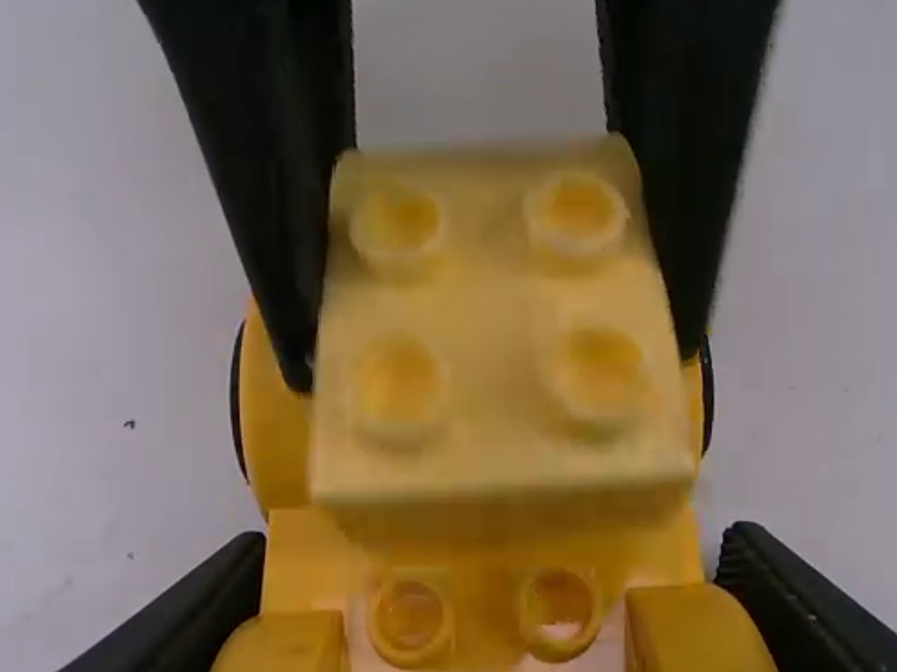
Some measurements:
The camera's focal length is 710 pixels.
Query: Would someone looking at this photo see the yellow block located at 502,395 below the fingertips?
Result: No
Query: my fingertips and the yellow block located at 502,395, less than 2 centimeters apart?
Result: No
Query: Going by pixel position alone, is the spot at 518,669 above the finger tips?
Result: No
